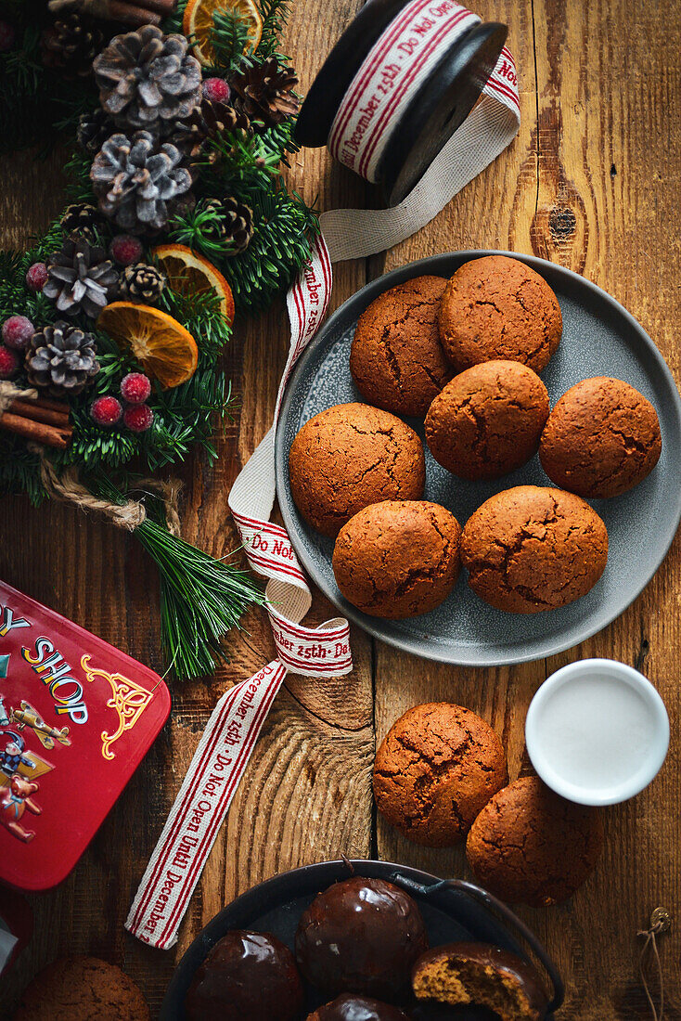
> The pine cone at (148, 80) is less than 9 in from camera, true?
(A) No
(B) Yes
(A)
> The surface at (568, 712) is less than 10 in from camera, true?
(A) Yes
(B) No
(B)
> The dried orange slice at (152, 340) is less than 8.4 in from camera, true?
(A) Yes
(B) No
(B)
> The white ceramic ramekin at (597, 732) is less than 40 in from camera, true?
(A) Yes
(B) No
(A)
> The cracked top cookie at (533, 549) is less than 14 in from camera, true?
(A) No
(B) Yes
(A)
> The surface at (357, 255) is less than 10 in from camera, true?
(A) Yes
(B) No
(B)
